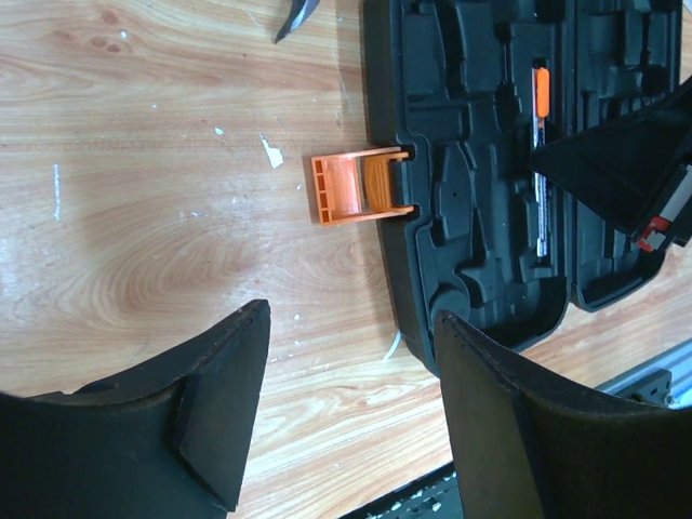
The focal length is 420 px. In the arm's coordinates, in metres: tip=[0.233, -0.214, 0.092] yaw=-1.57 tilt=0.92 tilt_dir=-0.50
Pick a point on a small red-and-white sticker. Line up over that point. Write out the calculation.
Small red-and-white sticker: at (653, 229)
Spot straight below the gripper: (268, 284)
Error right in the image ≈ 0.165 m
Error up in the image ≈ 0.033 m
Image right, in the arm's axes = (cos(yaw), sin(yaw)) = (cos(-1.57), sin(-1.57)) = (0.001, -1.000)
Image up, in the arm's axes = (-sin(yaw), cos(yaw)) = (1.000, 0.001)
Move = error right · image right + error up · image up = 0.165 · (0.001, -1.000) + 0.033 · (1.000, 0.001) = (0.033, -0.165) m
Goal = tip + move = (0.233, -0.214) + (0.033, -0.165) = (0.266, -0.379) m
Length of the move = √(0.033² + (-0.165)²) = 0.168 m
Lined up before the move (within 0.02 m)? 0.168 ≥ 0.02, so no
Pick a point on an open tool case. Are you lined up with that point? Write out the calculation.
Open tool case: at (455, 216)
Spot straight below the gripper: (268, 284)
Error right in the image ≈ 0.108 m
Error up in the image ≈ 0.038 m
Image right, in the arm's axes = (cos(yaw), sin(yaw)) = (cos(-1.57), sin(-1.57)) = (0.001, -1.000)
Image up, in the arm's axes = (-sin(yaw), cos(yaw)) = (1.000, 0.001)
Move = error right · image right + error up · image up = 0.108 · (0.001, -1.000) + 0.038 · (1.000, 0.001) = (0.038, -0.108) m
Goal = tip + move = (0.233, -0.214) + (0.038, -0.108) = (0.271, -0.322) m
Length of the move = √(0.038² + (-0.108)²) = 0.114 m
Lined up (within 0.02 m)? 0.114 ≥ 0.02, so no
